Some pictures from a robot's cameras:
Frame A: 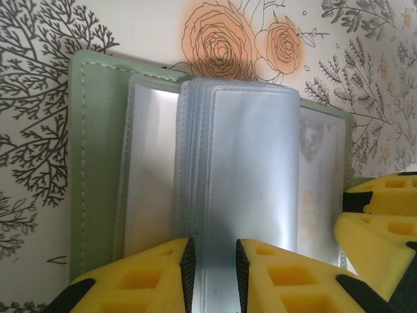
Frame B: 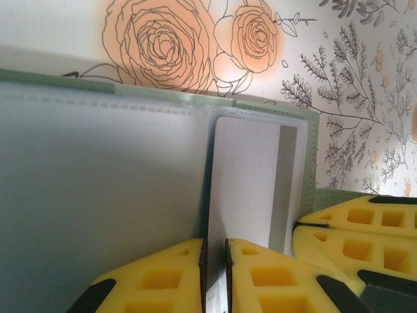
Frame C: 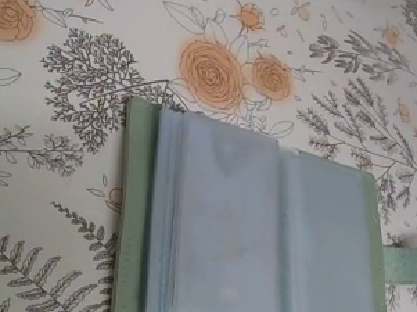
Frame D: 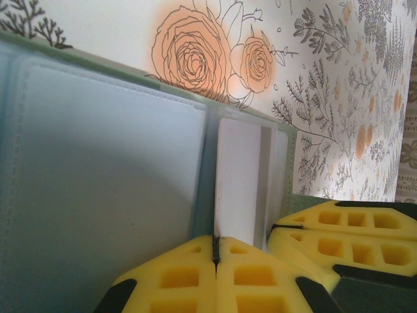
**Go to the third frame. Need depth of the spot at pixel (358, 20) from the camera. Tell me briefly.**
The spot at pixel (358, 20) is at a depth of 38.1cm.

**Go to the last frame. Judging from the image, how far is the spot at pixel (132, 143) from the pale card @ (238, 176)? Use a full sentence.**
Measured point to point, the spot at pixel (132, 143) and the pale card @ (238, 176) are 5.0cm apart.

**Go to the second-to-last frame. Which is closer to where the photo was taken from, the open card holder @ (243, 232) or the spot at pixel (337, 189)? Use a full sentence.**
Of the open card holder @ (243, 232) and the spot at pixel (337, 189), the lower depth value goes to the open card holder @ (243, 232).

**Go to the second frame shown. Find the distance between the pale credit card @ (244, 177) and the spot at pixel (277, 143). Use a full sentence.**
The actual distance between the pale credit card @ (244, 177) and the spot at pixel (277, 143) is close to 2.4cm.

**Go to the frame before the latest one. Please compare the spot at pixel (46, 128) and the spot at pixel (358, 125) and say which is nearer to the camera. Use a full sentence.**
Checking the spot at pixel (46, 128) against the spot at pixel (358, 125), the one with less depth is the spot at pixel (46, 128).

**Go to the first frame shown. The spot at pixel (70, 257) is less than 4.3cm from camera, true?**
no

